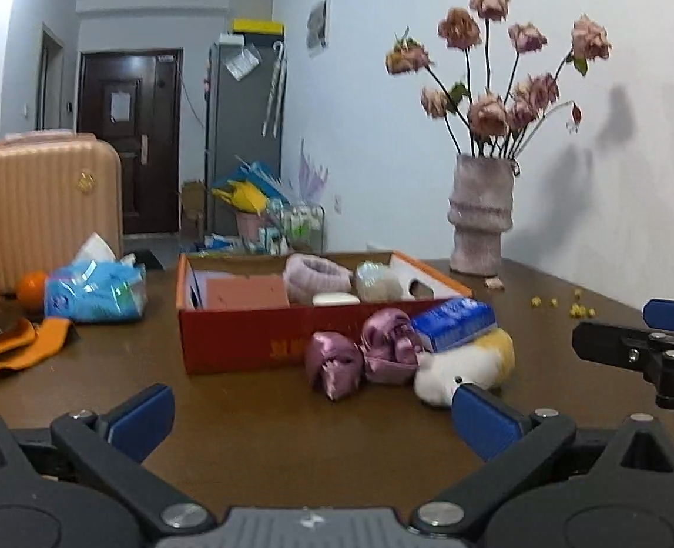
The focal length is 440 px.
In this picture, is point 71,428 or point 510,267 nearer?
point 71,428

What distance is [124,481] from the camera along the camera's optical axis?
64mm

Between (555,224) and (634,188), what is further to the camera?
(555,224)

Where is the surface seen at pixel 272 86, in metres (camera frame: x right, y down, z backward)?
(-0.460, -1.382, -3.015)

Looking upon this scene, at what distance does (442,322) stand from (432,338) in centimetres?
2.3

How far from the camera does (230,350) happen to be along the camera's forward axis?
412mm

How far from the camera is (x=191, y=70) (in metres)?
4.238

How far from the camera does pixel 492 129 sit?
65.0 cm

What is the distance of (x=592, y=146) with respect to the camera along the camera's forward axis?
778 millimetres

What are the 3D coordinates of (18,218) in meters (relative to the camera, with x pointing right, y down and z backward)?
(-0.469, -0.085, -0.523)

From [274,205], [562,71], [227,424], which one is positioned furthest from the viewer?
[274,205]

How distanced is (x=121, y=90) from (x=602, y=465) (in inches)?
197.94

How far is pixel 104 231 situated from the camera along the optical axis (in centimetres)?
58.7

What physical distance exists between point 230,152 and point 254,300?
2780 millimetres

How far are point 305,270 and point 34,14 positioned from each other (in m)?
3.337

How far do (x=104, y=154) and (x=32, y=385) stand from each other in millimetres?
364

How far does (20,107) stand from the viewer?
2325mm

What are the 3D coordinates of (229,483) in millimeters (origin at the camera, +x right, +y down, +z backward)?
(-73, 143, -271)

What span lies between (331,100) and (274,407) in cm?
208.5

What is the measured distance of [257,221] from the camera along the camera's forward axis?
276.5 cm

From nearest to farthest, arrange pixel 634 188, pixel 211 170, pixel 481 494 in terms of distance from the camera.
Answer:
pixel 481 494 → pixel 634 188 → pixel 211 170

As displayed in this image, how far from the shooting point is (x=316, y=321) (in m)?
0.430

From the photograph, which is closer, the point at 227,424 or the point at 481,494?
the point at 481,494
